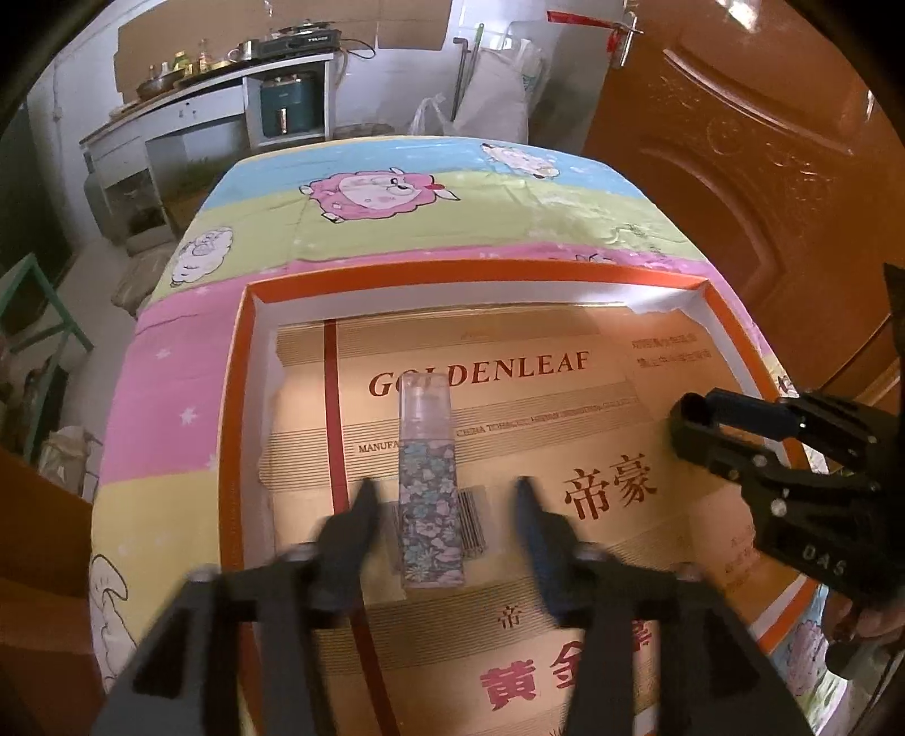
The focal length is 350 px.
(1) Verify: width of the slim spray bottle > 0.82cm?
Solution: yes
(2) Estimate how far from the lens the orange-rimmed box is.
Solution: The depth is 16.5cm.
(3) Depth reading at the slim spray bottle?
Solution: The slim spray bottle sits about 11.0cm away.
